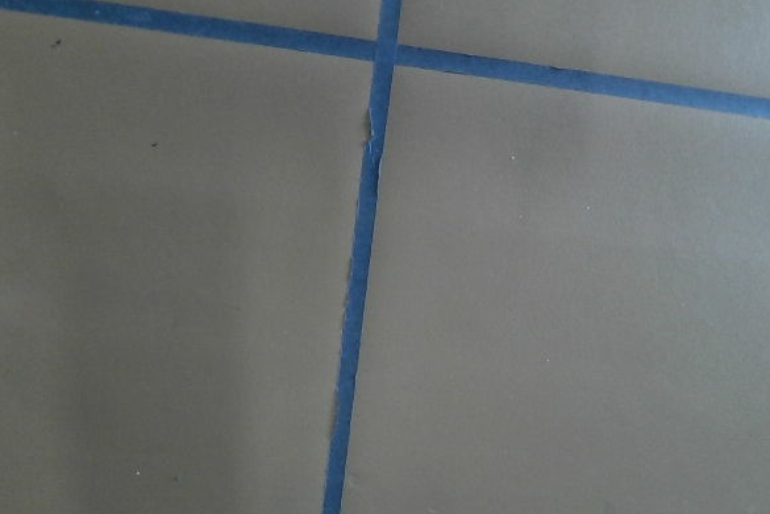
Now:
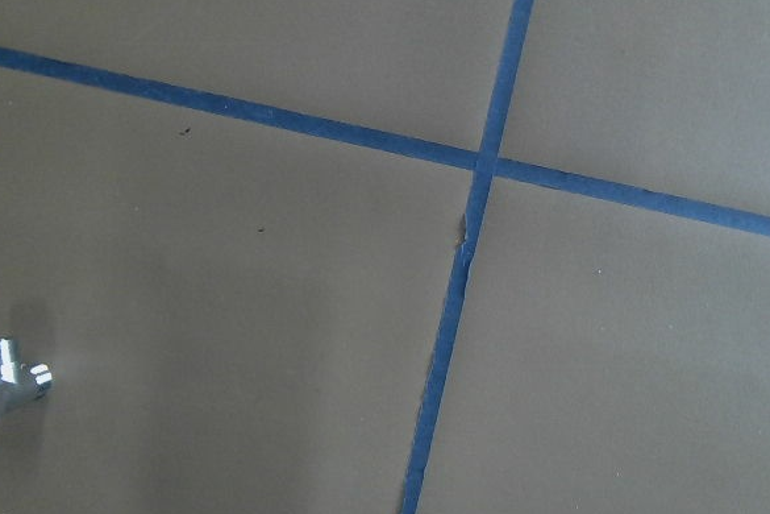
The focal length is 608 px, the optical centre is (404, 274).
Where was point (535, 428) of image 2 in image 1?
[462, 324]
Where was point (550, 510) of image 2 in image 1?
[485, 402]
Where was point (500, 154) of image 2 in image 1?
[399, 41]
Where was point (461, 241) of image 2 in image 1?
[368, 138]
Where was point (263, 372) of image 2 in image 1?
[177, 295]
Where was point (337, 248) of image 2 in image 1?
[238, 157]
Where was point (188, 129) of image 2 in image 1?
[60, 41]
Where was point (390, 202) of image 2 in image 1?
[288, 102]
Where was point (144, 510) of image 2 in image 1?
[71, 449]
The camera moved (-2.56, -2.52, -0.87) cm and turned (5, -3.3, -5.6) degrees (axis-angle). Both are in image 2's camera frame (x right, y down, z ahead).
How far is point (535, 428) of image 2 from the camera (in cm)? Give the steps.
Match in image 1: (462, 324)
Lens distortion: small
Corrected for the turn = (462, 324) rotated by (-5, 3.3, 5.6) degrees = (491, 386)
Parallax in x = 491 - 535 = -44 px
Pixels from centre = 491 - 404 = 87 px
Depth = (focal length × move right - pixels from centre × move ahead) / parallax = (608 × (-2.56) - 87 × (-0.87)) / (-44) = (-1556.48 - (-75.69)) / (-44) = -1480.79 / (-44) = 33.7 cm
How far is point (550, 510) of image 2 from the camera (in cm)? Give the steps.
Match in image 1: (485, 402)
Lens distortion: small
Corrected for the turn = (485, 402) rotated by (-5, 3.3, 5.6) degrees = (507, 469)
Parallax in x = 507 - 550 = -43 px
Pixels from centre = 507 - 404 = 103 px
Depth = (focal length × move right - pixels from centre × move ahead) / parallax = (608 × (-2.56) - 103 × (-0.87)) / (-43) = (-1556.48 - (-89.61)) / (-43) = -1466.87 / (-43) = 34.1 cm
